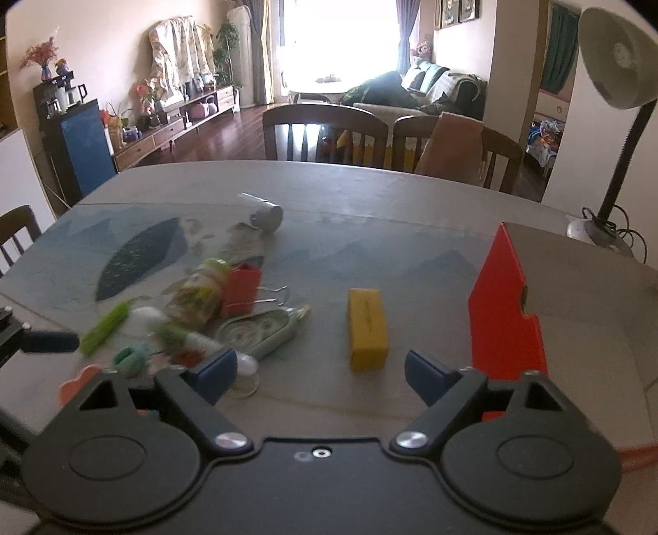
* **width of the yellow box @ <367, 329> in scene:** 1.3 inches
* **the yellow box @ <367, 329> max extent:** 3.0 inches
* **the red box @ <510, 312>/the yellow box @ <367, 329> closer to camera:** the red box
